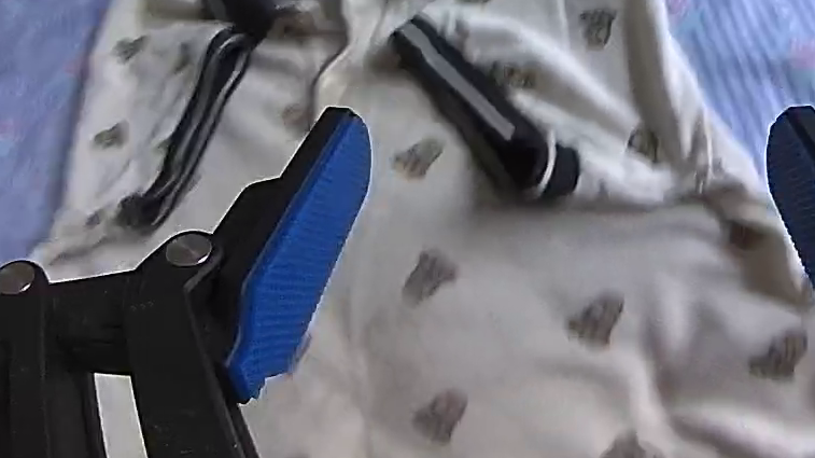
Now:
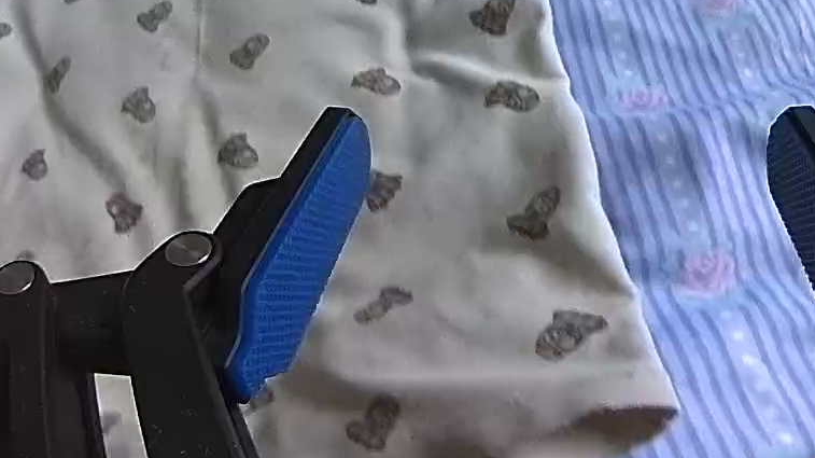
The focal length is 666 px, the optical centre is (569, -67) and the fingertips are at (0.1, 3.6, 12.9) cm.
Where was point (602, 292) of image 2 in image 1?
out of view
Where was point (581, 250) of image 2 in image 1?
out of view
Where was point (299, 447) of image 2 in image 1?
out of view
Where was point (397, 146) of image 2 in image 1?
out of view
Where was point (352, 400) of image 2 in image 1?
out of view
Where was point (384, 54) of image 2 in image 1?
[633, 412]
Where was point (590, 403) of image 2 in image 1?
out of view
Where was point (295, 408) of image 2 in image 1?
out of view
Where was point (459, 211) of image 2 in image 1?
out of view
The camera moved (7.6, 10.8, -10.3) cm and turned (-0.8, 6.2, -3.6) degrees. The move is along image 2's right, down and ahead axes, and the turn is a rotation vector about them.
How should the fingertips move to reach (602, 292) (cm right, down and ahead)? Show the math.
In image 1: out of view, so can't triangulate
Depth ≈ 18.7 cm
Right of the camera ≈ 1.0 cm
Down from the camera ≈ 11.3 cm
Offset = (right, down, depth) - fingertips = (1.0, 11.3, 18.7) - (0.1, 3.6, 12.9) = (0.9, 7.7, 5.8) cm
Between the fingers? no
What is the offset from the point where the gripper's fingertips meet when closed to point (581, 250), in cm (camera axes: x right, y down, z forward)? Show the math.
In image 1: out of view, so can't triangulate
Depth ≈ 19.8 cm
Right of the camera ≈ 0.4 cm
Down from the camera ≈ 10.3 cm
Offset = (right, down, depth) - fingertips = (0.4, 10.3, 19.8) - (0.1, 3.6, 12.9) = (0.3, 6.7, 6.9) cm
Between the fingers? no
